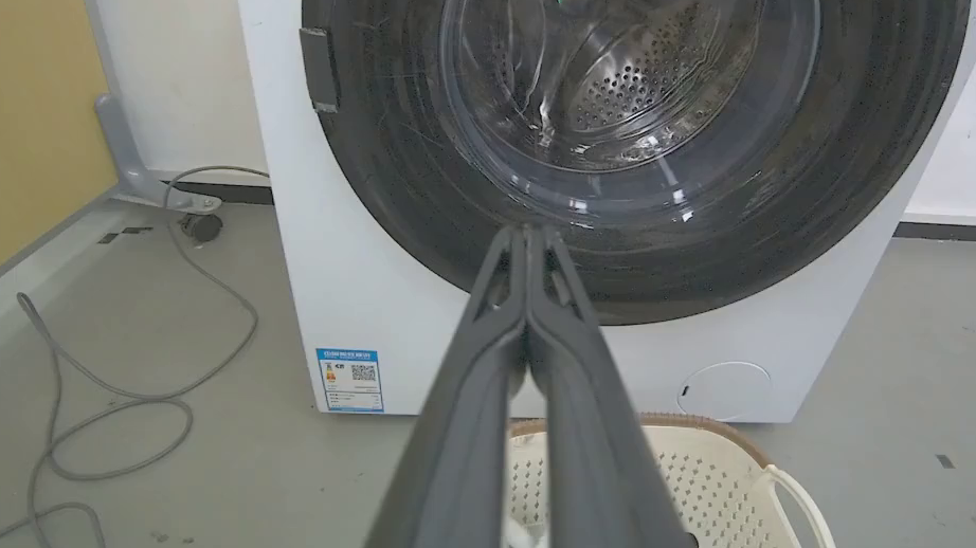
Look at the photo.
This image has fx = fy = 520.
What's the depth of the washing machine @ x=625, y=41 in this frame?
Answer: 45.7 cm
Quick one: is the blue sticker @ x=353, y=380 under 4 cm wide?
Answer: no
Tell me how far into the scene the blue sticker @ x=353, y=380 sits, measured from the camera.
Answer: 60.6 cm
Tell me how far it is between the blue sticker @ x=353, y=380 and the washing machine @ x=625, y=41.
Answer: 47.7 cm
